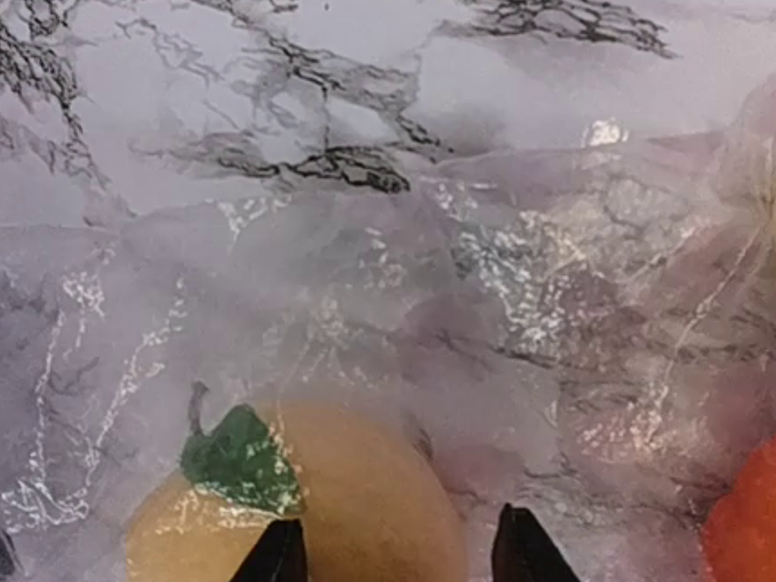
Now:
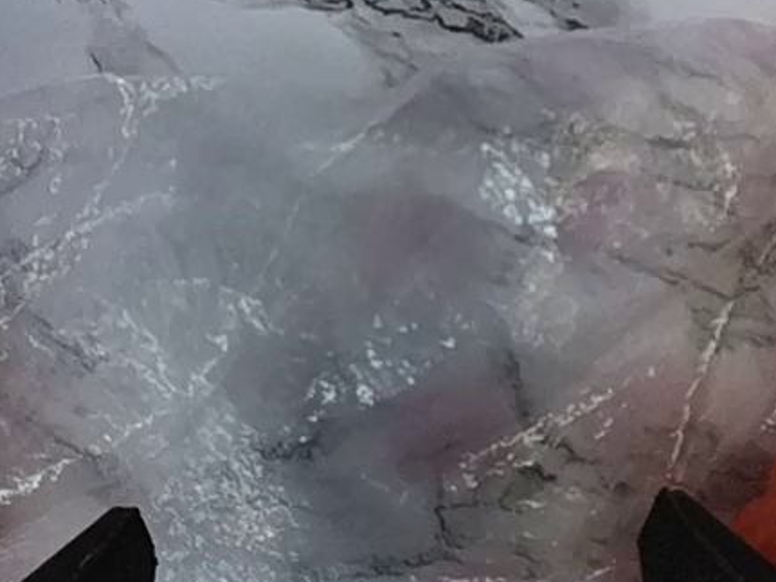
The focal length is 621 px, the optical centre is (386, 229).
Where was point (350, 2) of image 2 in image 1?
[277, 169]
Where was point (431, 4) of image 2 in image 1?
[338, 164]
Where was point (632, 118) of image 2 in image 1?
[500, 238]
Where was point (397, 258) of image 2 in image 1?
[331, 366]
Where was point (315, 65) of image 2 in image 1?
[257, 223]
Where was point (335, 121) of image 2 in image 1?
[276, 267]
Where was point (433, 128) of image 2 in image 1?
[347, 266]
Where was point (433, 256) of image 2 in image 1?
[356, 363]
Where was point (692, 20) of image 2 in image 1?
[548, 147]
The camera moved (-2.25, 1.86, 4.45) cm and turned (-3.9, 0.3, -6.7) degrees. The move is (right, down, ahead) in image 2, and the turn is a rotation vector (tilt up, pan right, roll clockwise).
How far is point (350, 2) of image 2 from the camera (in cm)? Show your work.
In image 1: (277, 169)
Lens distortion: too large to triangulate
Estimated depth ≈ 14.0 cm
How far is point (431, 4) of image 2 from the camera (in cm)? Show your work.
In image 1: (338, 164)
Lens distortion: too large to triangulate
Estimated depth ≈ 13.7 cm
